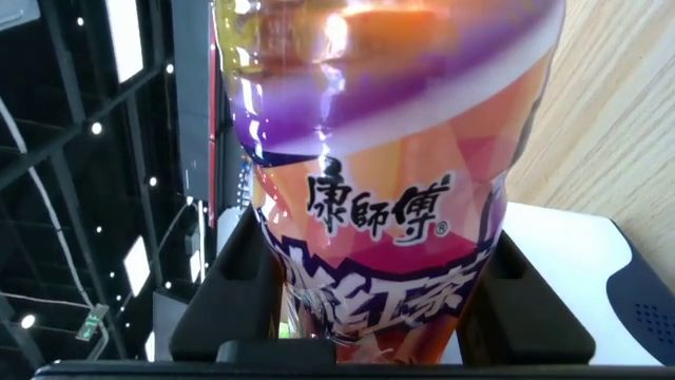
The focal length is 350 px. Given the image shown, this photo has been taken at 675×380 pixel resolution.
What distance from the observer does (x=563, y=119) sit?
0.23 meters

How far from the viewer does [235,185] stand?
8.290 ft
